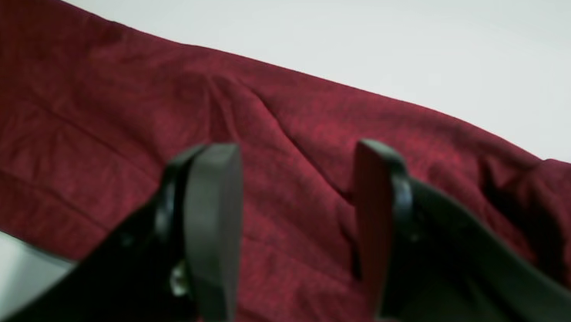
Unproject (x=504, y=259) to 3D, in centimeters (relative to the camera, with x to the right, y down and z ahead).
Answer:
(3.7, 1.7, 7.0)

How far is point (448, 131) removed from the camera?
245 millimetres

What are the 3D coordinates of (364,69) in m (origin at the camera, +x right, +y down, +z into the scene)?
(0.051, -0.059, 0.277)

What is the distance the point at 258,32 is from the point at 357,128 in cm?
10.3

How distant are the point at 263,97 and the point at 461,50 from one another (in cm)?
12.8

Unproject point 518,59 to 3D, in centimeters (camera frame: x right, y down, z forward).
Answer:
(13.9, -6.0, 25.4)

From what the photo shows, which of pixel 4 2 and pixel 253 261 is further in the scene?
pixel 4 2

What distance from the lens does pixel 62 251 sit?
29.0 centimetres

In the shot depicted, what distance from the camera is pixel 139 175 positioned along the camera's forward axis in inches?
11.49

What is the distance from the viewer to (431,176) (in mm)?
244

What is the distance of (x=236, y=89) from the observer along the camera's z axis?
28.0cm

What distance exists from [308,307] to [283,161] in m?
0.09

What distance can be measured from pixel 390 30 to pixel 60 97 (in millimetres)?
245

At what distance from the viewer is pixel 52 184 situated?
30.5 cm

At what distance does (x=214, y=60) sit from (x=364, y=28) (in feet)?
0.34

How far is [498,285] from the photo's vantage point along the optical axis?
0.212ft

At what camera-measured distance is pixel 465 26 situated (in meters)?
0.27

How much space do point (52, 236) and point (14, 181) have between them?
0.06 meters

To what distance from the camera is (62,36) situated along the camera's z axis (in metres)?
0.34
